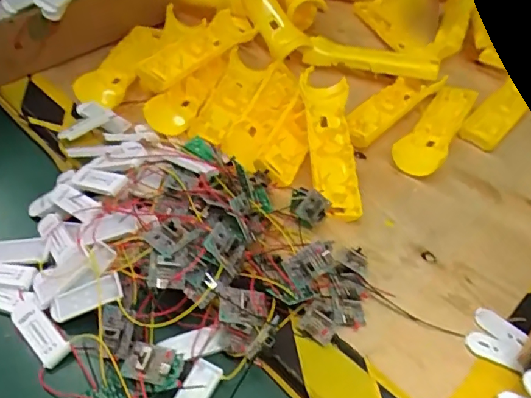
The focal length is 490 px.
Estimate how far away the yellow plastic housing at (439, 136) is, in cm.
52.0
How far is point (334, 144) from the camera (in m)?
0.45
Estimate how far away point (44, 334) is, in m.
0.35
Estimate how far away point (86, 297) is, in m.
0.36
